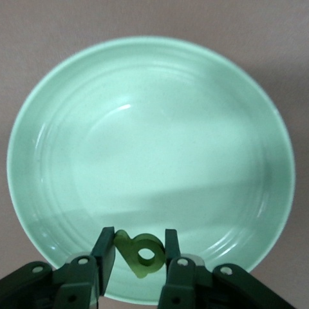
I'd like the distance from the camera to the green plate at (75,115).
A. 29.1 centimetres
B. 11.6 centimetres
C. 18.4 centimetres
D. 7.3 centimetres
C
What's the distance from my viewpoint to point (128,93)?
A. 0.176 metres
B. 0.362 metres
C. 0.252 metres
A
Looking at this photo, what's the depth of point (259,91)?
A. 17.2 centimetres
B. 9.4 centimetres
A
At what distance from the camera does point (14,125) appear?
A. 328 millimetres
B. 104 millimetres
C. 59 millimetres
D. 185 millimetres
D
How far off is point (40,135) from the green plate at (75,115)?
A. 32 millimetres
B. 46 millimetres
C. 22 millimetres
A
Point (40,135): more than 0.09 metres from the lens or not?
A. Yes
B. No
A
